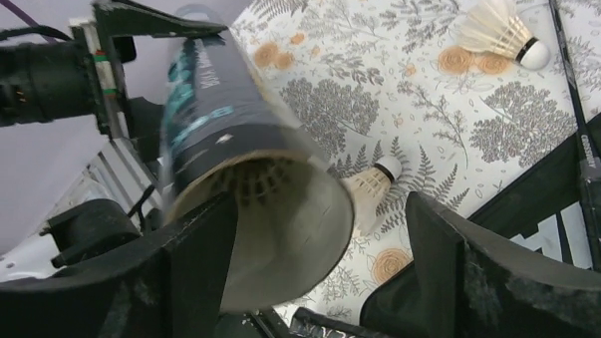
Q1. If the camera were rotated 180 degrees about its viewing axis, would the white shuttlecock located at [494, 29] appear to the left of the gripper?
(A) yes (B) no
A1. A

Q2. If the wrist camera were remounted upside down, on which side of the white shuttlecock located at [494, 29] would the gripper show up in its photos, right or left?
(A) right (B) left
A2. A

